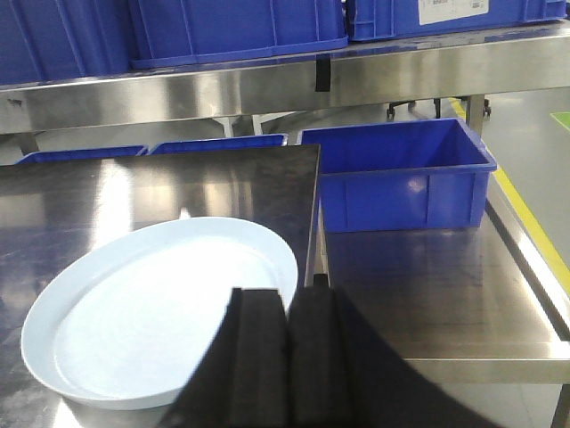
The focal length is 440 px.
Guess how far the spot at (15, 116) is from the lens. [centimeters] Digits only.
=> 60.7
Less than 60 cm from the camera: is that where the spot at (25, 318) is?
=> Yes.
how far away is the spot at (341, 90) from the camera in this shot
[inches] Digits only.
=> 21.3
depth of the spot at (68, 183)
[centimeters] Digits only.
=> 55.5
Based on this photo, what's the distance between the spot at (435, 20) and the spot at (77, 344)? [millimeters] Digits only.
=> 630
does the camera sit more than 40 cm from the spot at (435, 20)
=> Yes.
